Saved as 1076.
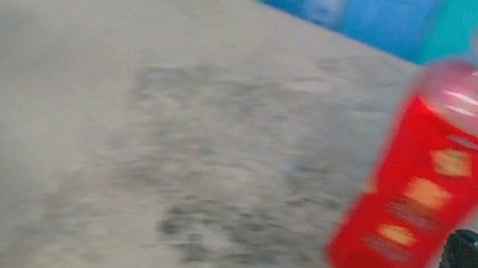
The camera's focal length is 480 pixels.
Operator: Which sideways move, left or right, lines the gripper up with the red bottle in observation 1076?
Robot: right
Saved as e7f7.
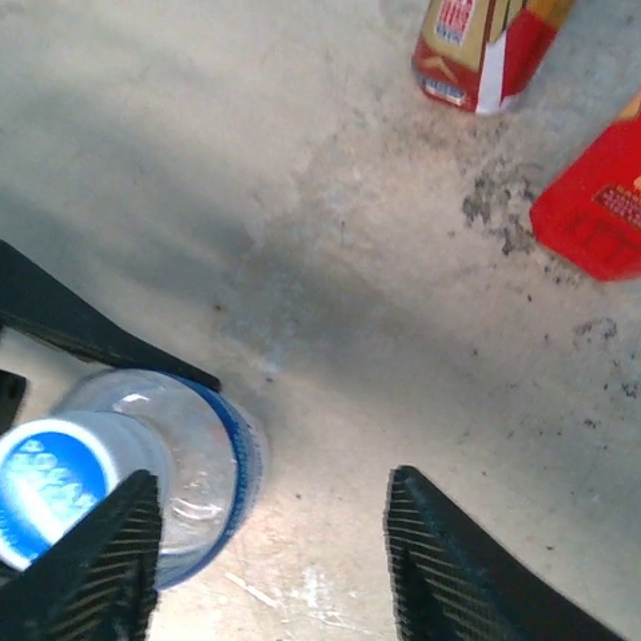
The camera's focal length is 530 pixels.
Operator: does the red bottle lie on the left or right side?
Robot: right
